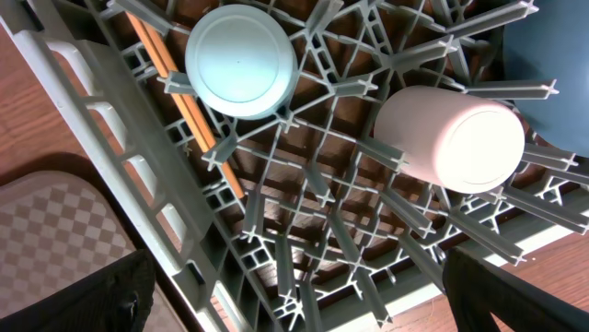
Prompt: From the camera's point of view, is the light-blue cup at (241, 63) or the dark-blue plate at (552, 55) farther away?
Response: the dark-blue plate

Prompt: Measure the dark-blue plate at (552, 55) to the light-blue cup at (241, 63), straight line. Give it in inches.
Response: 7.9 inches

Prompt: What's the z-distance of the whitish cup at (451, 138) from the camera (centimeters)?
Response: 17.2 centimeters

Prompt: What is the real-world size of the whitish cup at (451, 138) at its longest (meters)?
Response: 0.100 meters

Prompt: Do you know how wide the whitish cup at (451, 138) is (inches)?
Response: 2.3 inches

